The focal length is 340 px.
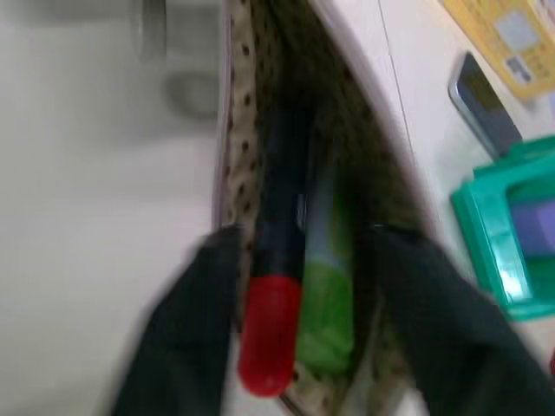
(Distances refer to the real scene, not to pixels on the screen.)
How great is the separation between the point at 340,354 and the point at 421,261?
4.4 cm

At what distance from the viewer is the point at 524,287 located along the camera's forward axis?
10.13 inches

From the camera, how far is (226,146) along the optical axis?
13.1 cm

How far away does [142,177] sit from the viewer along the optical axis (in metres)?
0.146

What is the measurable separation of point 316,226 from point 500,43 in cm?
40.2

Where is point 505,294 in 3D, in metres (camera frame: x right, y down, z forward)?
(0.177, 0.066, 0.258)

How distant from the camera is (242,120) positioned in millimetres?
130

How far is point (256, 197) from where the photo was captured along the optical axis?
13.4 centimetres

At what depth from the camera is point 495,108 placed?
0.393 metres

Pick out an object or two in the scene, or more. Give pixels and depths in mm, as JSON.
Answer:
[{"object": "red marker", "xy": [276, 287], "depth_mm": 106}, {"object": "pouch", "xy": [238, 113], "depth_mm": 128}, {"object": "green highlighter", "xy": [329, 299], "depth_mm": 107}]

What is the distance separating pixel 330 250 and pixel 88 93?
0.378 feet

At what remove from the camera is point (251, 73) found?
0.373ft

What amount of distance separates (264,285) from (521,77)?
46.4 centimetres

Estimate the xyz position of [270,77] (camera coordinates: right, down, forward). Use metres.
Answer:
(-0.001, -0.049, 0.130)

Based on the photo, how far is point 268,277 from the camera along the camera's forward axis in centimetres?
10.8

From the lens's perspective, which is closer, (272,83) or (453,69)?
(272,83)

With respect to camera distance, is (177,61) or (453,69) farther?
(453,69)

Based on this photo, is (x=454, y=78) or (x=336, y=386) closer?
(x=336, y=386)
